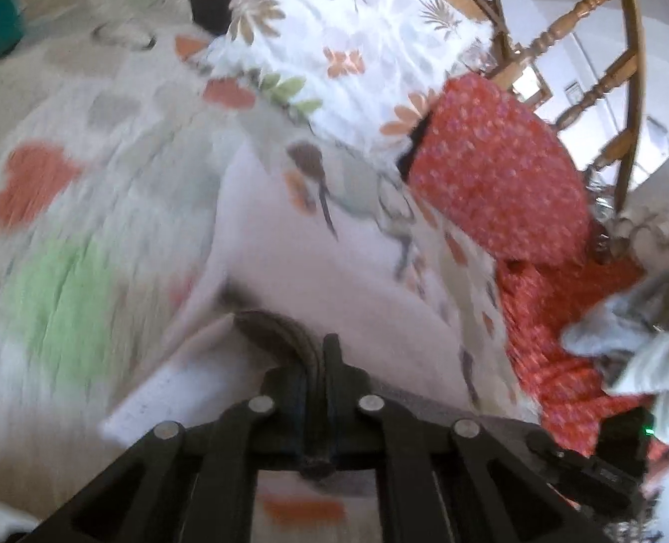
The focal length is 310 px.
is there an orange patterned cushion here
Yes.
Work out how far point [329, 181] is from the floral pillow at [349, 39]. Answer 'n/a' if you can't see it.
25.8 cm.
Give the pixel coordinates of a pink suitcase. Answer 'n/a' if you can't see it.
n/a
